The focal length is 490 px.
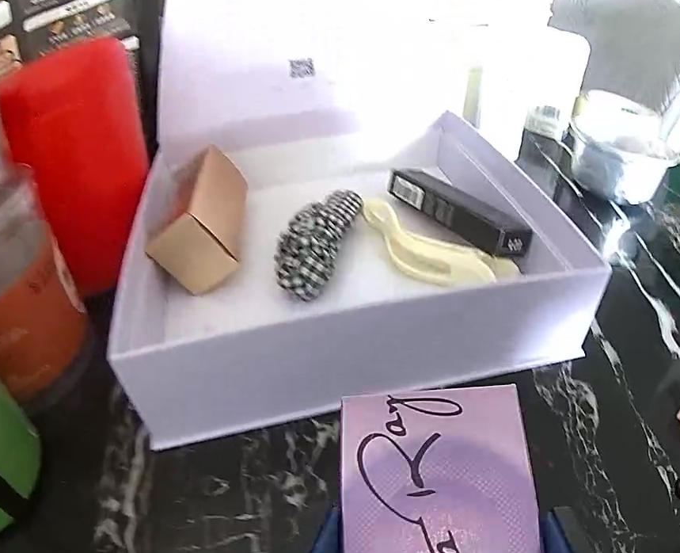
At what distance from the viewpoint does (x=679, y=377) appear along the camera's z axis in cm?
21.6

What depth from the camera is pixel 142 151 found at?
296 millimetres

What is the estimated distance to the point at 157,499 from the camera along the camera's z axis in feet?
0.603

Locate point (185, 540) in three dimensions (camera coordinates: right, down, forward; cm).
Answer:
(-6.7, 10.1, 16.9)

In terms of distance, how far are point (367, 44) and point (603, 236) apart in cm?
24.1

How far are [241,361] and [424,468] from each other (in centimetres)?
9.7

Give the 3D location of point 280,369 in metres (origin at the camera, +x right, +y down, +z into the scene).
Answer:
(-0.024, 0.037, 0.194)

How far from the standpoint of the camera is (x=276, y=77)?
0.356m

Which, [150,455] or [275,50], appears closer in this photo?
[150,455]

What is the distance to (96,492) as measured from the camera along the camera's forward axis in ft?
0.613

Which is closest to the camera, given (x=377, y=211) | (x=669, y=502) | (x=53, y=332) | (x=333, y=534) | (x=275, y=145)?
(x=333, y=534)

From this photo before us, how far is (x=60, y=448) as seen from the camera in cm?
20.6

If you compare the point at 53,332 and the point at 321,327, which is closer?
the point at 321,327

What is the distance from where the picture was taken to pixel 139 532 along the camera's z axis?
0.172 m

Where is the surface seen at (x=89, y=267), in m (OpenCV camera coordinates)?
(-0.157, -0.014, 0.277)

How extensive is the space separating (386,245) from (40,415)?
0.734 feet

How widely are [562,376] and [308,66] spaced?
29.3cm

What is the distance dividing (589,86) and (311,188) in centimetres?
61.1

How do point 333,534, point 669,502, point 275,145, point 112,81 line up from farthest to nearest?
point 275,145, point 112,81, point 669,502, point 333,534

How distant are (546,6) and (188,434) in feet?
1.831

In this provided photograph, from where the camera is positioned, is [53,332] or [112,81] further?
[112,81]

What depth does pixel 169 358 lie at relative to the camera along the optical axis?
0.578 ft

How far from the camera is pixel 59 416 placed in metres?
0.222
